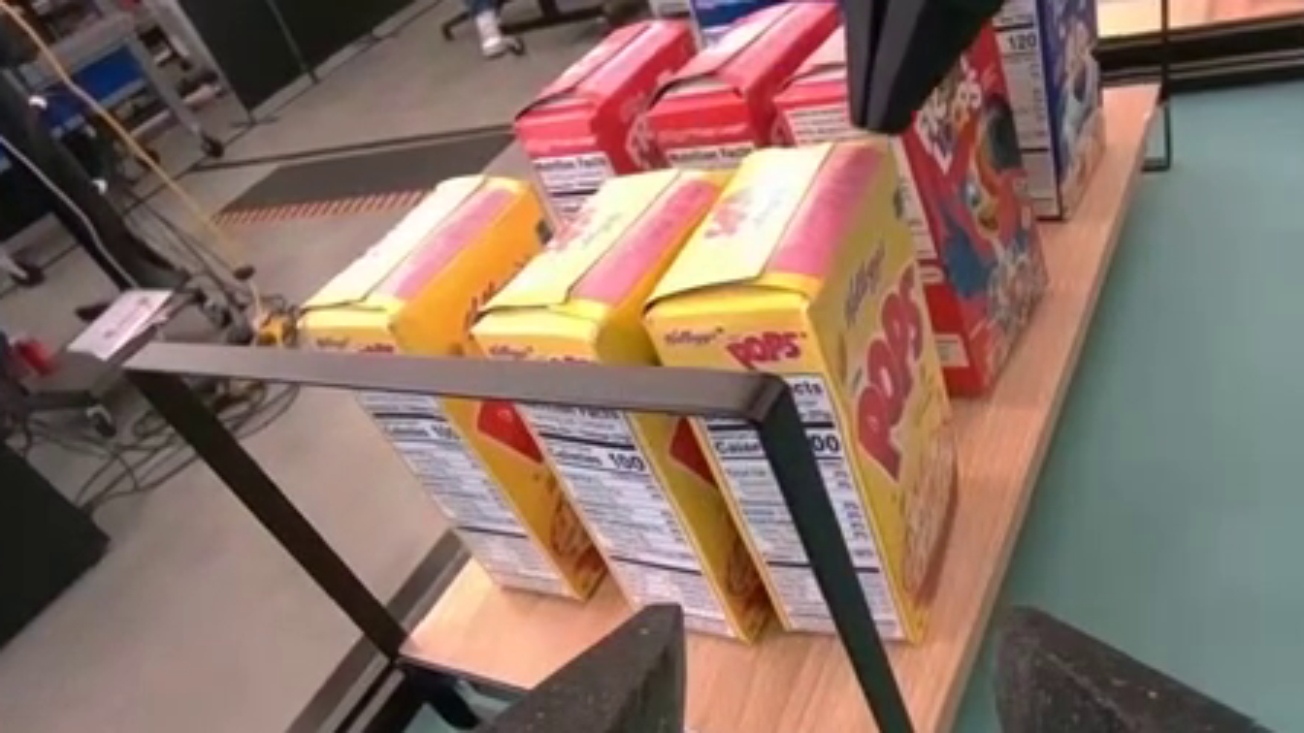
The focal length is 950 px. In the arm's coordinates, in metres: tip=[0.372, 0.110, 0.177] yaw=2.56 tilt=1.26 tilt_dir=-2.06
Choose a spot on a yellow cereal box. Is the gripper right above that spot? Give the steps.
Yellow cereal box: at (394, 306)
Going straight down, the gripper lands: below the image
Offset right in the image ≈ -0.114 m
Offset up in the image ≈ 0.153 m
Image right, in the arm's axes = (cos(yaw), sin(yaw)) = (cos(2.56), sin(2.56)) = (-0.836, 0.549)
Image up, in the arm's axes = (-sin(yaw), cos(yaw)) = (-0.549, -0.836)
Move = offset right * image right + offset up * image up = -0.114 * (-0.836, 0.549) + 0.153 * (-0.549, -0.836) = (0.011, -0.190) m
Target = tip + move = (0.372, 0.110) + (0.011, -0.190) = (0.383, -0.080) m
Distance to move = sqrt(0.011^2 + (-0.190)^2) = 0.190 m
Lined up (within 0.02 m)? 0.190 >= 0.02, so no
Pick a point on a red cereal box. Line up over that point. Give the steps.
Red cereal box: at (711, 111)
Going straight down, the gripper lands: below the image
Offset right in the image ≈ -0.027 m
Offset up in the image ≈ 0.234 m
Image right, in the arm's axes = (cos(yaw), sin(yaw)) = (cos(2.56), sin(2.56)) = (-0.836, 0.549)
Image up, in the arm's axes = (-sin(yaw), cos(yaw)) = (-0.549, -0.836)
Move = offset right * image right + offset up * image up = -0.027 * (-0.836, 0.549) + 0.234 * (-0.549, -0.836) = (-0.106, -0.210) m
Target = tip + move = (0.372, 0.110) + (-0.106, -0.210) = (0.266, -0.100) m
Distance to move = sqrt((-0.106)^2 + (-0.210)^2) = 0.235 m
Lined up already (within 0.02 m)? 0.235 >= 0.02, so no
